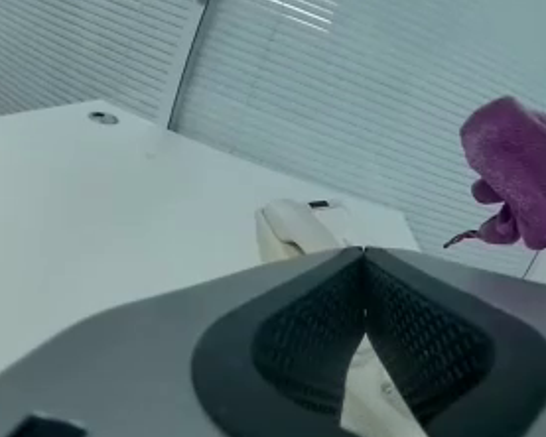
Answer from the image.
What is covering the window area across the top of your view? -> Horizontal slatted blinds.
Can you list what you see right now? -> I see my gripper fingers, a white table, window blinds, a fuzzy purple thing and some cream-colored fabric-like material.
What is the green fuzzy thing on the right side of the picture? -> It's purple, not green.
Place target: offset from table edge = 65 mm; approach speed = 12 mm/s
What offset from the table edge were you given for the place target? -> The place target's offset from the table edge is 65 mm.
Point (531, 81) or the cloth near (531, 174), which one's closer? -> cloth near (531, 174)
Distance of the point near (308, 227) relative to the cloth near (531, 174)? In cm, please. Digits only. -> 27.6
